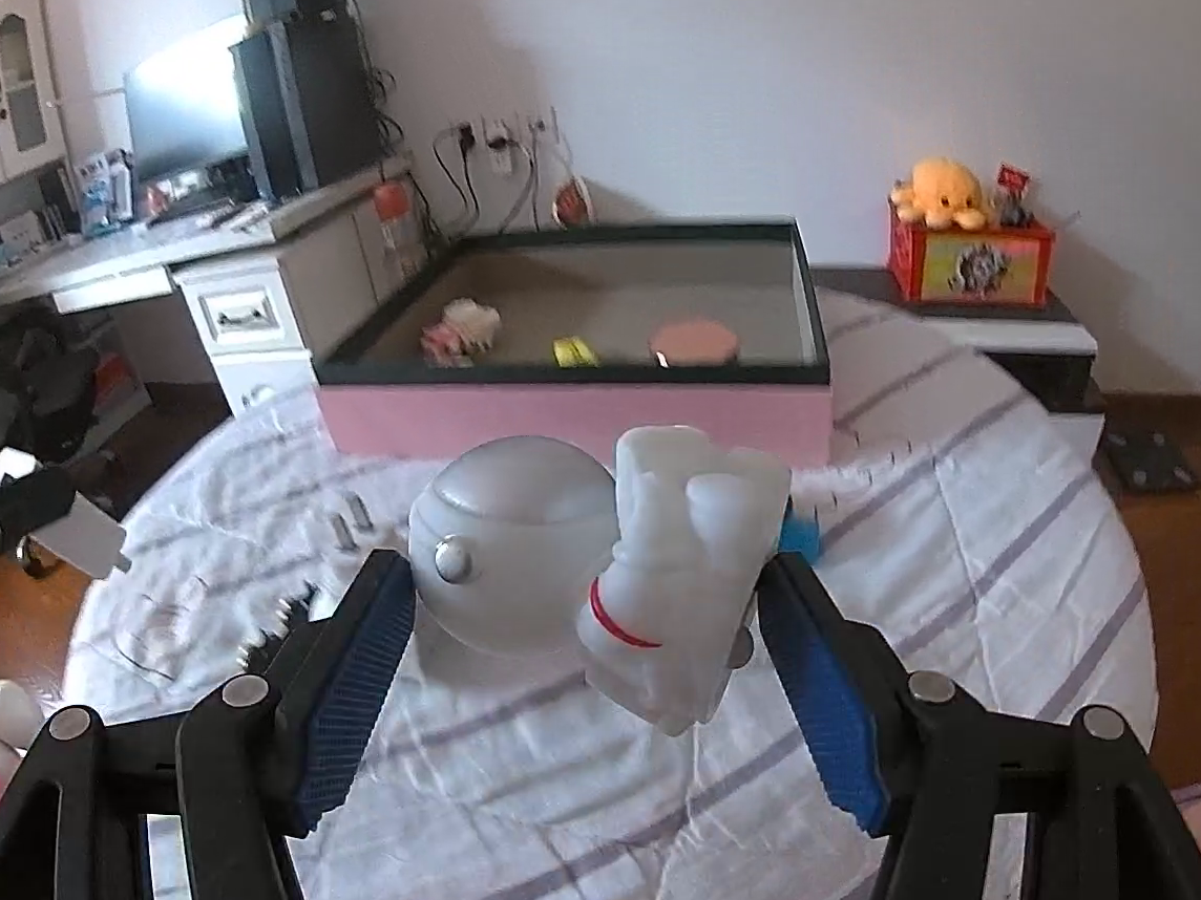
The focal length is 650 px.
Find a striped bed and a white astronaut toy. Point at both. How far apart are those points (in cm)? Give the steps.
Striped bed: pixel (964, 541), depth ≈ 24.0 cm
White astronaut toy: pixel (596, 562), depth ≈ 10.6 cm
Gap across the image ≈ 16.6 cm
Depth gap = 24.0 - 10.6 = 13.4 cm
Total distance = √(gap across the image² + depth gap²) = √(16.6² + 13.4²) = 21.3 cm
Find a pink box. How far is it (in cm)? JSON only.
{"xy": [575, 415], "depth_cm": 32.0}
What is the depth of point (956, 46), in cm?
103.1
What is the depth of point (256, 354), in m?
1.17
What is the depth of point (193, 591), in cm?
27.5
